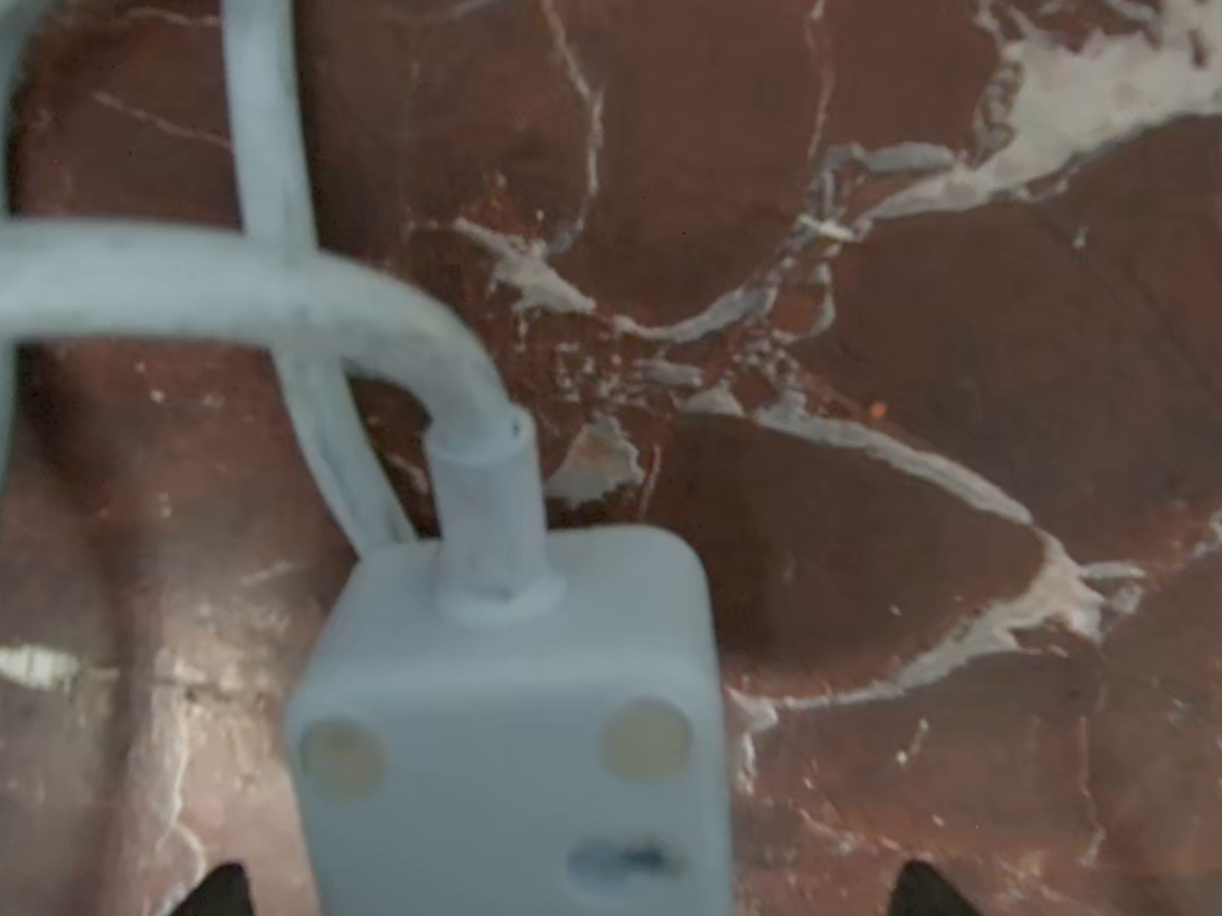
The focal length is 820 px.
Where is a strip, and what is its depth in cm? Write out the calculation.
Pixel: (531, 833)
Endpoints: (312, 870), (730, 850)
Size in the image = √((730 − 312)² + (870 − 850)²) = 418 px
Real size ≈ 4.3 cm
Depth = focal length × real size ÷ size in the image = 820 × 4.3 ÷ 418 = 8.4 cm
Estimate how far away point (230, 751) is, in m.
0.12
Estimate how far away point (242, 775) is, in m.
0.12
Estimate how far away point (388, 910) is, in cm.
8.4
